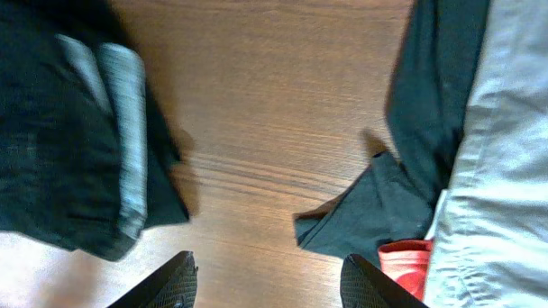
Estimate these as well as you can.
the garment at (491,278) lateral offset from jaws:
Right by 0.197 m.
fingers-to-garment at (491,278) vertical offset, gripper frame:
Down by 0.129 m.
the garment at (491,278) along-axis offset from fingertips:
0.119 m.
